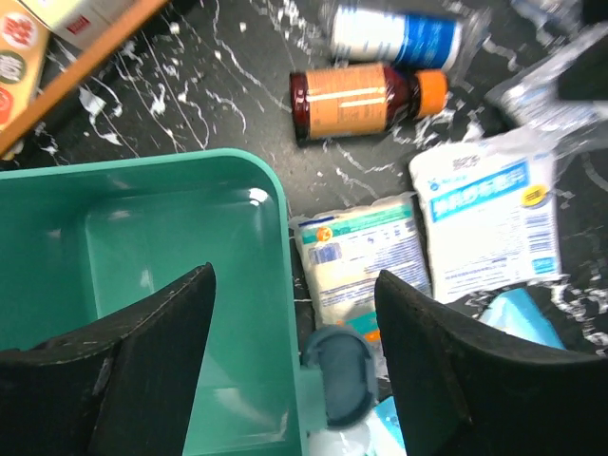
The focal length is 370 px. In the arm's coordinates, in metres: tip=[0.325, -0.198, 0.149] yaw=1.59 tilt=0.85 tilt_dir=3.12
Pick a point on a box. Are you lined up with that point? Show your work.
Box: pixel (77, 21)
Going straight down, the gripper lands at: (287, 253)
Gap right in the image ≈ -0.125 m
Gap up in the image ≈ 0.140 m
Image right, in the arm's axes = (cos(yaw), sin(yaw)) = (cos(1.59), sin(1.59)) = (-0.019, 1.000)
Image up, in the arm's axes = (-sin(yaw), cos(yaw)) = (-1.000, -0.019)
Move = gap right · image right + gap up · image up = -0.125 · (-0.019, 1.000) + 0.140 · (-1.000, -0.019) = (-0.138, -0.128) m
New position = tip + move = (0.325, -0.198) + (-0.138, -0.128) = (0.187, -0.326) m
Distance to move = √((-0.138)² + (-0.128)²) = 0.188 m
Lined up (within 0.02 m)? 0.188 ≥ 0.02, so no
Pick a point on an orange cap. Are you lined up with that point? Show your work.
Orange cap: pixel (433, 81)
Going straight down, the gripper lands at: (287, 253)
Gap right in the image ≈ 0.091 m
Gap up in the image ≈ 0.112 m
Image right, in the arm's axes = (cos(yaw), sin(yaw)) = (cos(1.59), sin(1.59)) = (-0.019, 1.000)
Image up, in the arm's axes = (-sin(yaw), cos(yaw)) = (-1.000, -0.019)
Move = gap right · image right + gap up · image up = 0.091 · (-0.019, 1.000) + 0.112 · (-1.000, -0.019) = (-0.114, 0.089) m
New position = tip + move = (0.325, -0.198) + (-0.114, 0.089) = (0.211, -0.109) m
Distance to move = √((-0.114)² + 0.089²) = 0.145 m
Lined up (within 0.02 m)? 0.145 ≥ 0.02, so no
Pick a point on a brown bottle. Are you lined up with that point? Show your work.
Brown bottle: pixel (355, 100)
Going straight down, the gripper lands at: (287, 253)
Gap right in the image ≈ 0.040 m
Gap up in the image ≈ 0.097 m
Image right, in the arm's axes = (cos(yaw), sin(yaw)) = (cos(1.59), sin(1.59)) = (-0.019, 1.000)
Image up, in the arm's axes = (-sin(yaw), cos(yaw)) = (-1.000, -0.019)
Move = gap right · image right + gap up · image up = 0.040 · (-0.019, 1.000) + 0.097 · (-1.000, -0.019) = (-0.098, 0.038) m
New position = tip + move = (0.325, -0.198) + (-0.098, 0.038) = (0.227, -0.160) m
Distance to move = √((-0.098)² + 0.038²) = 0.105 m
Lined up (within 0.02 m)? 0.105 ≥ 0.02, so no
